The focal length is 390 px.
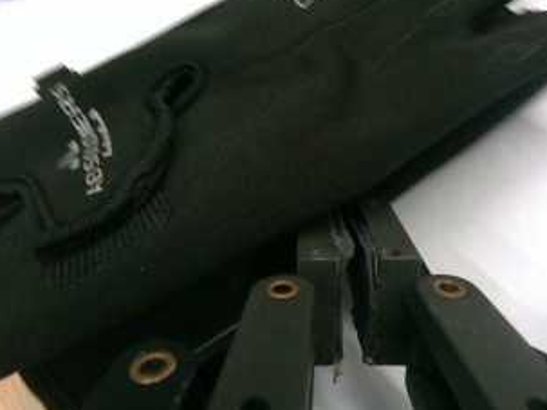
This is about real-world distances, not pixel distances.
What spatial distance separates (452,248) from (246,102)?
74 millimetres

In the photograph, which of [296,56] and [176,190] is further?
[296,56]

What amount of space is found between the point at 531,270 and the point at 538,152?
4.4 cm

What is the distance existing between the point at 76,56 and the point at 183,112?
0.095 metres

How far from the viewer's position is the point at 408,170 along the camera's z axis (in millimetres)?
115

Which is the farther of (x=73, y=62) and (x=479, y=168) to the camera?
(x=73, y=62)

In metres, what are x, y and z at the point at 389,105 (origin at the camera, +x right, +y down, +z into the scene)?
(0.031, -0.026, 0.102)

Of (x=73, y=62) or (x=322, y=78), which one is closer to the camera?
(x=322, y=78)

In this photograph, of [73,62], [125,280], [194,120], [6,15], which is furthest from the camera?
[6,15]

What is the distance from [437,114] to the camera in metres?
0.098

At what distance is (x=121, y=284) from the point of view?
0.087 metres

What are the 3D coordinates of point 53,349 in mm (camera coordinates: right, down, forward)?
(-47, 31, 88)

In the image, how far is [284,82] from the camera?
116 millimetres

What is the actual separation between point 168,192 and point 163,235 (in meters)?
0.011

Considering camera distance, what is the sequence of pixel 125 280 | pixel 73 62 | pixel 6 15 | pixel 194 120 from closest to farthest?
pixel 125 280, pixel 194 120, pixel 73 62, pixel 6 15

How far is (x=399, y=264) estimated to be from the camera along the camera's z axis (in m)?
0.072

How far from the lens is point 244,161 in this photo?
0.307 ft

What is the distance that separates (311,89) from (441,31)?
58 millimetres

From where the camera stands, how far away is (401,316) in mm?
73

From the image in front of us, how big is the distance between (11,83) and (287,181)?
150 millimetres

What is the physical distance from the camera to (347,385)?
89 millimetres

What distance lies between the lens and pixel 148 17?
184 mm

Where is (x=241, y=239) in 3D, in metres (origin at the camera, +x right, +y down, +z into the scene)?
(-0.007, 0.008, 0.091)
